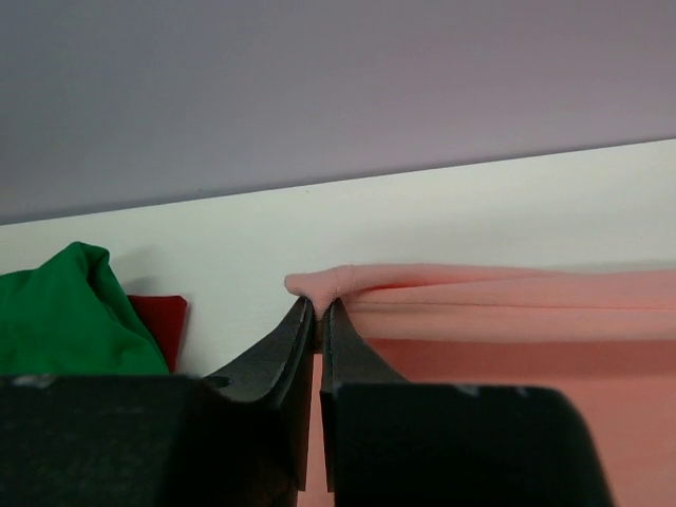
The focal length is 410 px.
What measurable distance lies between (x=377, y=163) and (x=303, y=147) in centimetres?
5.8

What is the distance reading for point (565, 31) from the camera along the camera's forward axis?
22.3 centimetres

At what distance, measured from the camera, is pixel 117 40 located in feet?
0.649

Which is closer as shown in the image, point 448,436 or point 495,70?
point 448,436

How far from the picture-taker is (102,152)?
10.26 inches

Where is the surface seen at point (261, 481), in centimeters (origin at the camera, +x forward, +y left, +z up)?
(6.0, 1.1, -3.3)

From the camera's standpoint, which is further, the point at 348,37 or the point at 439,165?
the point at 439,165

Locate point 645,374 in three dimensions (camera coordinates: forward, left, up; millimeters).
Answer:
(229, -174, -66)

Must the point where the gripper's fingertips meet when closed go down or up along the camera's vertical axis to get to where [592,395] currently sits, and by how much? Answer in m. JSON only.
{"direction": "down", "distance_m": 0.060}

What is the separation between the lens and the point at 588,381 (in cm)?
23.0

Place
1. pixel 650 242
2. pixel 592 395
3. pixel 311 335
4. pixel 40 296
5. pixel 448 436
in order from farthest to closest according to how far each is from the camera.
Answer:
pixel 650 242 → pixel 592 395 → pixel 40 296 → pixel 311 335 → pixel 448 436

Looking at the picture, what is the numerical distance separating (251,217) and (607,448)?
25.6cm

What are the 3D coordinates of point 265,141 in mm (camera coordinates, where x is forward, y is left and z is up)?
(269, 46, 75)

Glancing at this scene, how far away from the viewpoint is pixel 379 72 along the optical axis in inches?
9.16

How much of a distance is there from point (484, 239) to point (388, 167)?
0.286 ft

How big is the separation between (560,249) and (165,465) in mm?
294

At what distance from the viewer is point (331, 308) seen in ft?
0.422

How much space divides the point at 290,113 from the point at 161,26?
8.3 cm

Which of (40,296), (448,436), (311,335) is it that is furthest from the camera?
(40,296)

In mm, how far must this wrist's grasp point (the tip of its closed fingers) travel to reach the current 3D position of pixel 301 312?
26

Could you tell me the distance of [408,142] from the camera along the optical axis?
0.286 m

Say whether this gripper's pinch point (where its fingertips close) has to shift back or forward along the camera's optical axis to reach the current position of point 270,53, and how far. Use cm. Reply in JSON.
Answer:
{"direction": "forward", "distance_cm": 6.5}

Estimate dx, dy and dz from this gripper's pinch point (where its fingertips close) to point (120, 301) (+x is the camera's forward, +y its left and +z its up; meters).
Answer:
(0.082, 0.115, -0.008)

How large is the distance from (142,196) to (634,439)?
344mm

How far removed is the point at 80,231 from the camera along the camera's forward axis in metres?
0.302

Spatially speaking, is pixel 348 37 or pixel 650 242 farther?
pixel 650 242

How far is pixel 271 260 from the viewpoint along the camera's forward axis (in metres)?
0.283
